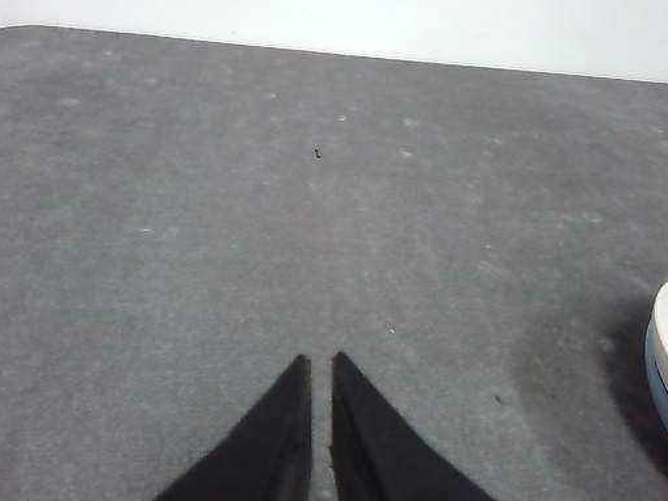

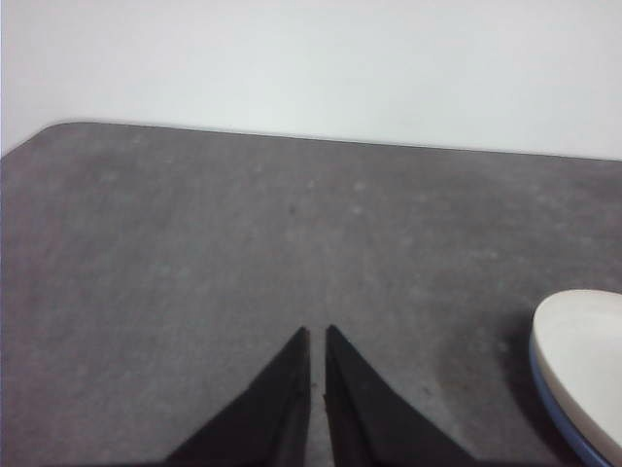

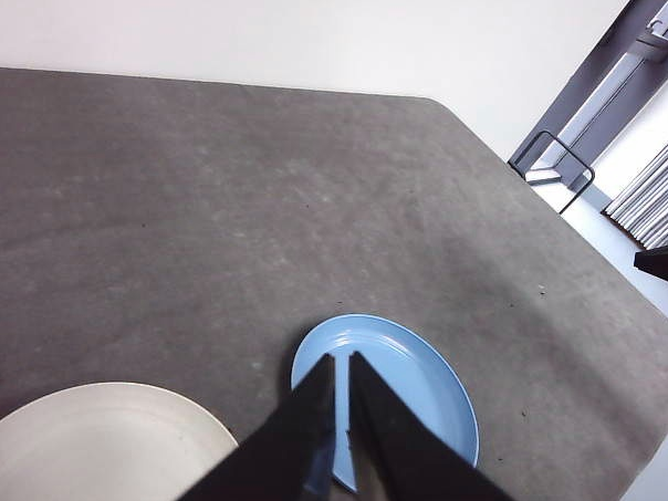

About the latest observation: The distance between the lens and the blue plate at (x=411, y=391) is 0.533 metres.
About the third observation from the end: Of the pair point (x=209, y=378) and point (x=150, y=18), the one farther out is point (x=150, y=18).
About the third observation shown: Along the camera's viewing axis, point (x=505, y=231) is 0.888 metres out.
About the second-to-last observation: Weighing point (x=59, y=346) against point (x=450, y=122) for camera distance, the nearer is point (x=59, y=346).
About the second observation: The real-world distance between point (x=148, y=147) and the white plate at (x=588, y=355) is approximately 0.576 metres.
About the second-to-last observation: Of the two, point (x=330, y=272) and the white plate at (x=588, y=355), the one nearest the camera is the white plate at (x=588, y=355).
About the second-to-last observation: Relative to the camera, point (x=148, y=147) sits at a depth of 0.631 metres.
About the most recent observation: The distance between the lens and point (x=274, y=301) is 0.549 metres.
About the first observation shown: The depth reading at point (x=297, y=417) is 0.096 metres.
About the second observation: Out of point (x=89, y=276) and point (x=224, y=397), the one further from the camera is point (x=89, y=276).
